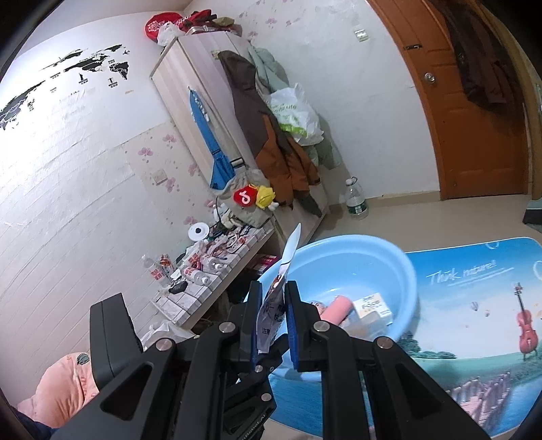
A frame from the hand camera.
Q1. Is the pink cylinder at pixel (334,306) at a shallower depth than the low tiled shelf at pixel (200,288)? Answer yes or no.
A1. Yes

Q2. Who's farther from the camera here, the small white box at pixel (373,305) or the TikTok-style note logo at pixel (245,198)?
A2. Comparing the small white box at pixel (373,305) with the TikTok-style note logo at pixel (245,198), the object at greater depth is the TikTok-style note logo.

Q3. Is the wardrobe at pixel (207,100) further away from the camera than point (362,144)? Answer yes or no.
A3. No

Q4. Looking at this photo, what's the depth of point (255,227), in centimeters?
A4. Point (255,227) sits 116 centimeters from the camera.

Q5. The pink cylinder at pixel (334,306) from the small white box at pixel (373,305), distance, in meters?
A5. From the pink cylinder at pixel (334,306) to the small white box at pixel (373,305) it is 0.06 meters.

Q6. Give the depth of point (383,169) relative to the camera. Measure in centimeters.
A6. Measured from the camera, point (383,169) is 136 centimeters away.

